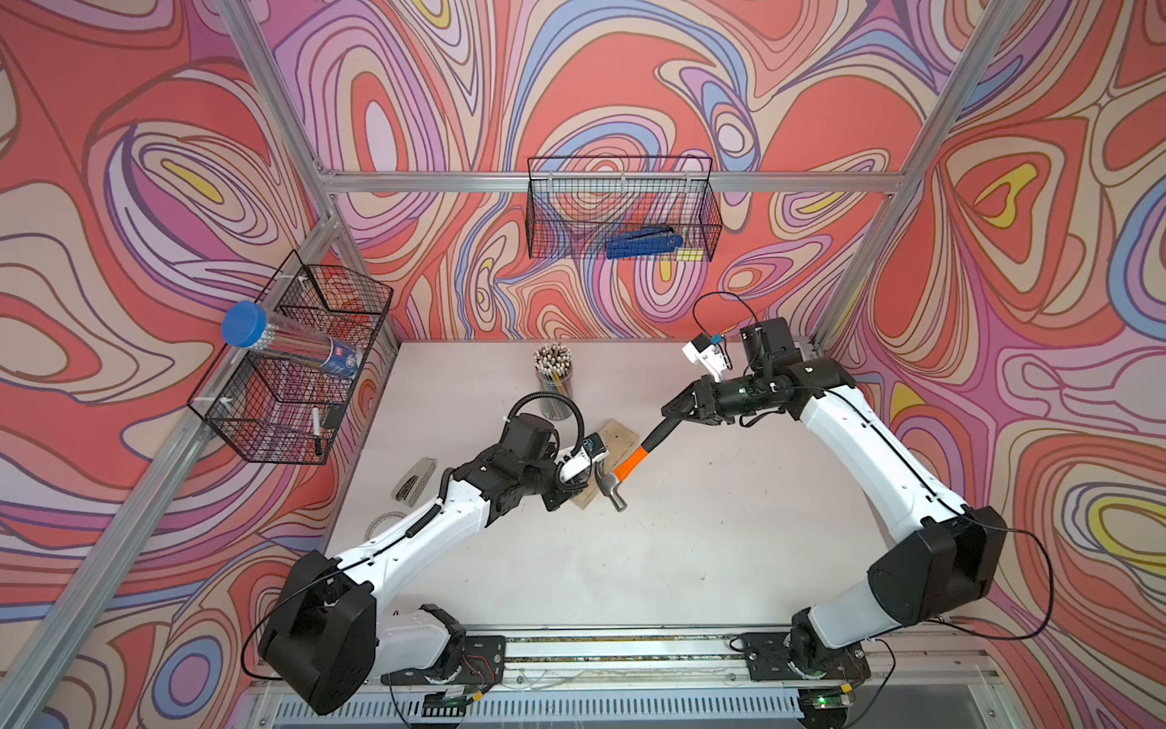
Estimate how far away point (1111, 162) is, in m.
0.569
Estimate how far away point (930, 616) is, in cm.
44.7
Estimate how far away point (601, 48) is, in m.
0.767
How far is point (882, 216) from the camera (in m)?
0.981
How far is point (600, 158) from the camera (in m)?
0.907
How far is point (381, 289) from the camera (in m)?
0.863
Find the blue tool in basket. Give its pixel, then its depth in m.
(640, 240), 0.837 m
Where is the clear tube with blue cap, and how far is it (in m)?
(246, 324), 0.631 m
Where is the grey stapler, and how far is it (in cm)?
(409, 485), 92.6 cm
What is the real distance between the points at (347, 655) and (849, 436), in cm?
55.9
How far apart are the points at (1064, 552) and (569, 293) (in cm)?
101.2
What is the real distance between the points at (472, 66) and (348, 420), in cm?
78.5
